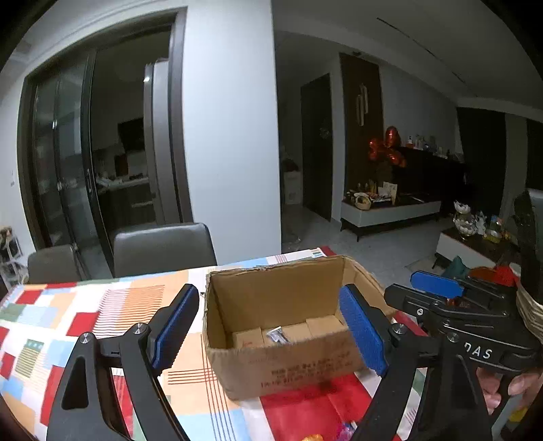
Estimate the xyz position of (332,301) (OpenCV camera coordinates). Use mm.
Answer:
(122, 137, 374)

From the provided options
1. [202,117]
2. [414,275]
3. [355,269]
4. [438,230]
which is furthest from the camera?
[438,230]

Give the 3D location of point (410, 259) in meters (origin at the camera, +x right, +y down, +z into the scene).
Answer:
(1.495, 0.308, 1.834)

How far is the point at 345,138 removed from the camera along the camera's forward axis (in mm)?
2205

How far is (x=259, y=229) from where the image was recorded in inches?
57.95

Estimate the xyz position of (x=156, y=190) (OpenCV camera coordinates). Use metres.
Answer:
(-0.847, -0.305, 1.391)

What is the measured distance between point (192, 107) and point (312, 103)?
7.763 feet

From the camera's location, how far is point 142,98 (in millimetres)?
2372

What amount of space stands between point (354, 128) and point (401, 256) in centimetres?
157.4

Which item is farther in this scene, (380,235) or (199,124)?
(380,235)

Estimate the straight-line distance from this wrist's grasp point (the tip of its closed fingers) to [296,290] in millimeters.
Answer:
229

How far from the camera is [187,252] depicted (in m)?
0.637

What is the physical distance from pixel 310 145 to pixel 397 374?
11.109 feet

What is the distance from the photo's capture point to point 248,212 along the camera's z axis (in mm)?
1403

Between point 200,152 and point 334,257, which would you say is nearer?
point 334,257

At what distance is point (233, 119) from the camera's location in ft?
3.744

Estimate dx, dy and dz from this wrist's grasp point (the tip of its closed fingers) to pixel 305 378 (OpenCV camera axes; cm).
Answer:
(5.0, 16.8, 10.1)

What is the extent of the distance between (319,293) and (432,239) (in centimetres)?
278.7

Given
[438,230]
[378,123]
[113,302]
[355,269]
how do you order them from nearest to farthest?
[355,269] → [113,302] → [378,123] → [438,230]

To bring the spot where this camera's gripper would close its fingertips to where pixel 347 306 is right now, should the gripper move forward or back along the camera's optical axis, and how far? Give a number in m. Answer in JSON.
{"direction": "back", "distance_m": 0.029}

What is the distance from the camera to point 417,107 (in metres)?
2.266

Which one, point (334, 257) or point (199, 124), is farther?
point (199, 124)

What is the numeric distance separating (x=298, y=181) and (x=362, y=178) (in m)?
1.338

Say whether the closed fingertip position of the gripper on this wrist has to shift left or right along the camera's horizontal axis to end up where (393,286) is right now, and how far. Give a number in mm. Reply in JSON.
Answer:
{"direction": "right", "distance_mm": 97}

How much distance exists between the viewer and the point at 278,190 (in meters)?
1.404

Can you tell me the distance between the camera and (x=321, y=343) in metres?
0.196

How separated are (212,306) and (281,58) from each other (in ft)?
11.708
